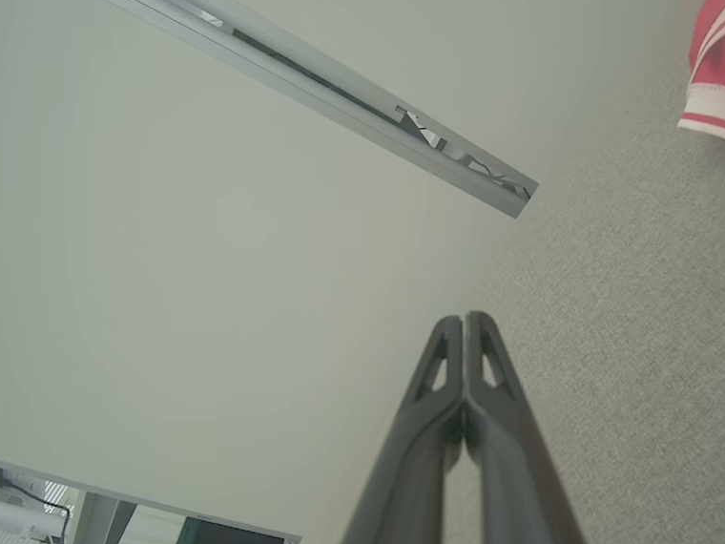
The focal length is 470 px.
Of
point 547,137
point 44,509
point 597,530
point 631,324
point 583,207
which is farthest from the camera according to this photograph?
point 44,509

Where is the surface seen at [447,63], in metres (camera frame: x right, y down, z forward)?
(0.121, -0.298, 0.669)

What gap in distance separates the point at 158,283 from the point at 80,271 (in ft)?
0.41

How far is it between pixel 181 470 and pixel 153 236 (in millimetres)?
558

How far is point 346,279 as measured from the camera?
0.84 metres

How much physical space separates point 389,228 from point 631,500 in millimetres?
635

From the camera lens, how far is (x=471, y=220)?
0.77 meters

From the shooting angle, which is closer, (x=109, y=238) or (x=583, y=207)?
(x=583, y=207)

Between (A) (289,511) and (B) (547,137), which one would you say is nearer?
(B) (547,137)

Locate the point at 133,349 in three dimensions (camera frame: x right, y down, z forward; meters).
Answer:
(-0.416, 0.146, 0.961)

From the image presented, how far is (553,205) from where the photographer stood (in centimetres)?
38.4

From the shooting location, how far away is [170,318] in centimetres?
92.1

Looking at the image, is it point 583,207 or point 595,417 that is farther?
point 583,207

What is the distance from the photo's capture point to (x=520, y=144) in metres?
0.71

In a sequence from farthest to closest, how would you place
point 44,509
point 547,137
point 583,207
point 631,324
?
point 44,509
point 547,137
point 583,207
point 631,324

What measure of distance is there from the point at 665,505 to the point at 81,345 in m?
1.01

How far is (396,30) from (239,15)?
21.0 centimetres

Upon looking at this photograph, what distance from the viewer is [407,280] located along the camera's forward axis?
0.83 metres

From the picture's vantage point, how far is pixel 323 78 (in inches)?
28.16

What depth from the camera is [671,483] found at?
17.4 centimetres

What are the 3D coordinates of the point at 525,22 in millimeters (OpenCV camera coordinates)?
(222, -347, 626)

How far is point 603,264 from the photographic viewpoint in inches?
10.74

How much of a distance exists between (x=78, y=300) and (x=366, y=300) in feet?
1.62
